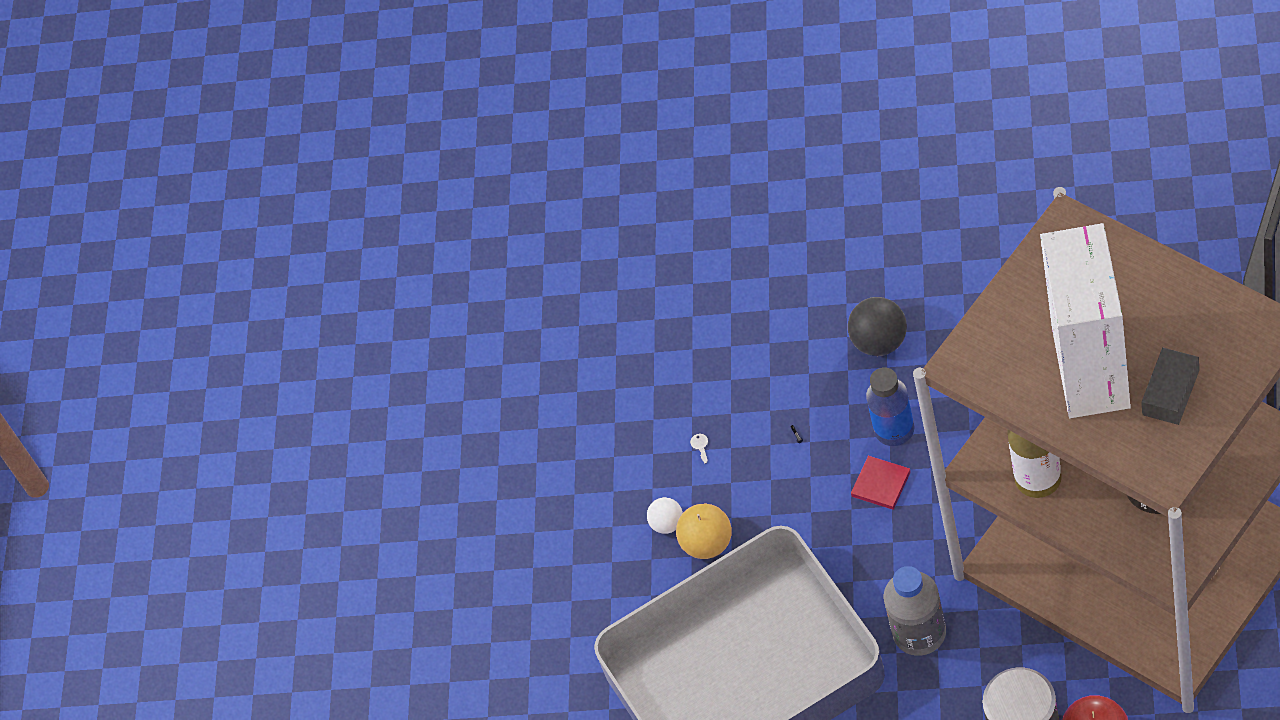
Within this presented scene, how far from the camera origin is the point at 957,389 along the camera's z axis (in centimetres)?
302.4

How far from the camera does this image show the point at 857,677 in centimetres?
330.4

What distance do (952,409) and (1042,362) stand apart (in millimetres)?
494

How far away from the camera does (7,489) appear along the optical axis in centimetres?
368.1

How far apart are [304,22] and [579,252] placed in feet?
1.724

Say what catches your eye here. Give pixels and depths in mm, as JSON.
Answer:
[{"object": "bin", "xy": [744, 642], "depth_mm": 3406}, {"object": "key", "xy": [700, 445], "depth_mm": 3542}]

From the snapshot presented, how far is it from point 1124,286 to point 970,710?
0.531m

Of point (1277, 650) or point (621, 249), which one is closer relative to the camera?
point (1277, 650)

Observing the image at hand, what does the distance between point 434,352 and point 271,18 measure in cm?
56.6

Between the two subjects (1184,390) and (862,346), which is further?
(862,346)

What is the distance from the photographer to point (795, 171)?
3715 mm

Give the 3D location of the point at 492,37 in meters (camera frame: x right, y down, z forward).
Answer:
(-0.182, -0.399, 3.898)

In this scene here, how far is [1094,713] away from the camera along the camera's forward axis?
3225 millimetres

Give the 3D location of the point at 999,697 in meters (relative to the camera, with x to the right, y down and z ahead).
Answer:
(0.365, 0.343, 3.204)

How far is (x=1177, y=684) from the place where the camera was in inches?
129.03

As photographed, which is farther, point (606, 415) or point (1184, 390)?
point (606, 415)

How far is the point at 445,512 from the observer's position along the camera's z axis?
356.0 centimetres

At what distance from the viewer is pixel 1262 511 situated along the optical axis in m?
3.362
